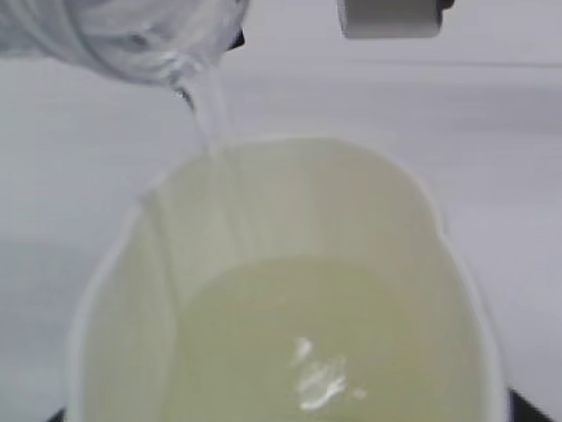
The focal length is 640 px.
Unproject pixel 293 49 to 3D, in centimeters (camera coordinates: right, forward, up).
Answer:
(0.9, 45.6, 11.5)

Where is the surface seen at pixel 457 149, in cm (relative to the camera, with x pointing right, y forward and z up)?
(9.3, 33.7, 3.2)

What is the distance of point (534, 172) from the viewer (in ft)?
1.034

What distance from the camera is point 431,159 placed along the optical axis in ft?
1.095

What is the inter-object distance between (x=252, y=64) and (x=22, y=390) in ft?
0.900

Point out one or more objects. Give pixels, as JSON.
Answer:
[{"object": "water", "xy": [212, 130]}]

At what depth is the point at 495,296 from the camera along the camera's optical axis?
0.840 ft

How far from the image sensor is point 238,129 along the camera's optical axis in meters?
0.381

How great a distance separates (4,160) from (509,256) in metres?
0.288

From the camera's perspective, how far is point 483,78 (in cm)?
39.3

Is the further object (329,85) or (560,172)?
(329,85)

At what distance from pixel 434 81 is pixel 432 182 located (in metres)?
0.106

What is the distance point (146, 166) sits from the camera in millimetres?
360

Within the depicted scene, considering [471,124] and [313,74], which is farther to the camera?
[313,74]

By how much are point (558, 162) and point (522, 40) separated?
0.140 metres

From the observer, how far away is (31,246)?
316 mm

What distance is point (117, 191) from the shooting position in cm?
34.4

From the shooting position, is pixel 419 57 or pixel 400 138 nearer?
pixel 400 138
